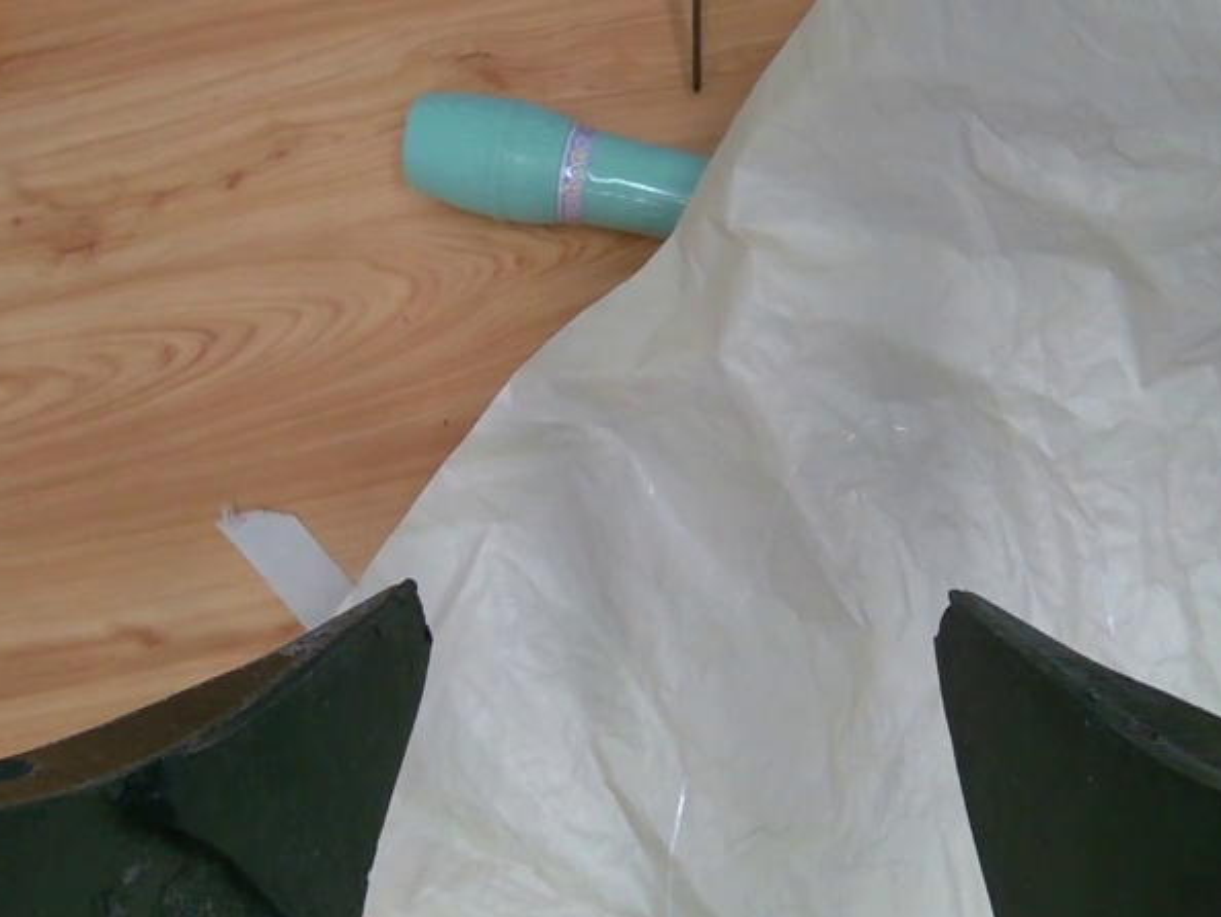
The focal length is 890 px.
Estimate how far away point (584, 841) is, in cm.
32.2
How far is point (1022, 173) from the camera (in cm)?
35.0
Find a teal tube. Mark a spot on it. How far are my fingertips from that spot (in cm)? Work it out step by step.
Where the fingertips would meet: pixel (682, 604), depth ≈ 14.9 cm
Teal tube: pixel (502, 155), depth ≈ 32.7 cm
Ahead = object depth - fingertip depth = 32.7 - 14.9 = 17.8 cm
Right of the fingertips ≈ -6.8 cm
Down from the fingertips ≈ -14.5 cm
Straight-line distance = √(ahead² + right² + down²) = √(17.8² + (-6.8)² + (-14.5)²) = 23.9 cm
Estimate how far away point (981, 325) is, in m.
0.35
